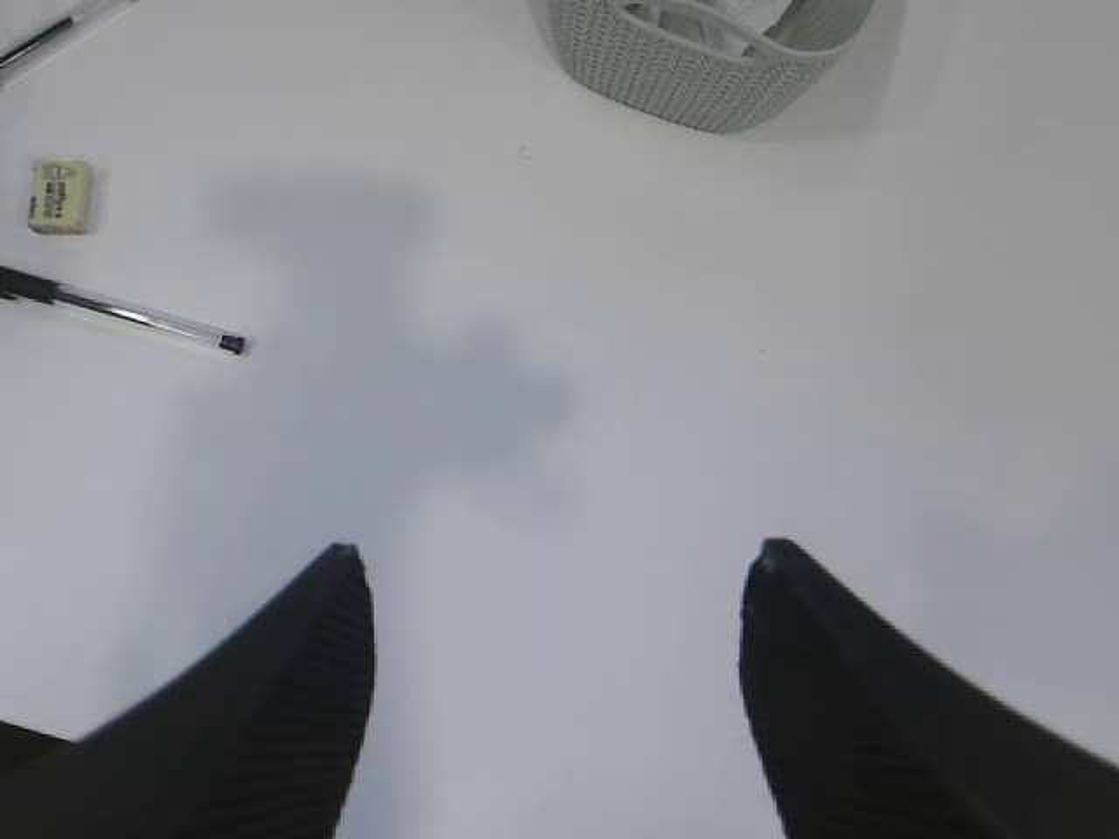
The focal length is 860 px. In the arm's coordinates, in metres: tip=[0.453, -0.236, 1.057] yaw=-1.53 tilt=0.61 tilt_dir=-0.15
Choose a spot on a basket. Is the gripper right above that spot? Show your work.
Basket: pixel (661, 74)
Going straight down, the gripper lands at: (464, 549)
Error right in the image ≈ 0.090 m
Error up in the image ≈ 0.223 m
Image right, in the arm's axes = (cos(yaw), sin(yaw)) = (cos(-1.53), sin(-1.53)) = (0.041, -0.999)
Image up, in the arm's axes = (-sin(yaw), cos(yaw)) = (0.999, 0.041)
Move = error right * image right + error up * image up = 0.090 * (0.041, -0.999) + 0.223 * (0.999, 0.041) = (0.226, -0.081) m
Goal = tip + move = (0.453, -0.236) + (0.226, -0.081) = (0.679, -0.317) m
Distance to move = sqrt(0.226^2 + (-0.081)^2) = 0.240 m
Lined up (within 0.02 m)? 0.240 >= 0.02, so no
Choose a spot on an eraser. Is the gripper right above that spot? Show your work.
Eraser: pixel (63, 182)
Going straight down, the gripper lands at: (464, 549)
Error right in the image ≈ -0.180 m
Error up in the image ≈ 0.165 m
Image right, in the arm's axes = (cos(yaw), sin(yaw)) = (cos(-1.53), sin(-1.53)) = (0.041, -0.999)
Image up, in the arm's axes = (-sin(yaw), cos(yaw)) = (0.999, 0.041)
Move = error right * image right + error up * image up = -0.180 * (0.041, -0.999) + 0.165 * (0.999, 0.041) = (0.157, 0.187) m
Goal = tip + move = (0.453, -0.236) + (0.157, 0.187) = (0.610, -0.049) m
Distance to move = sqrt(0.157^2 + 0.187^2) = 0.244 m
Lined up (within 0.02 m)? 0.244 >= 0.02, so no
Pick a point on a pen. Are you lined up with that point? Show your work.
Pen: pixel (44, 287)
Going straight down, the gripper lands at: (464, 549)
Error right in the image ≈ -0.184 m
Error up in the image ≈ 0.117 m
Image right, in the arm's axes = (cos(yaw), sin(yaw)) = (cos(-1.53), sin(-1.53)) = (0.041, -0.999)
Image up, in the arm's axes = (-sin(yaw), cos(yaw)) = (0.999, 0.041)
Move = error right * image right + error up * image up = -0.184 * (0.041, -0.999) + 0.117 * (0.999, 0.041) = (0.109, 0.189) m
Goal = tip + move = (0.453, -0.236) + (0.109, 0.189) = (0.562, -0.047) m
Distance to move = sqrt(0.109^2 + 0.189^2) = 0.218 m
Lined up (within 0.02 m)? 0.218 >= 0.02, so no
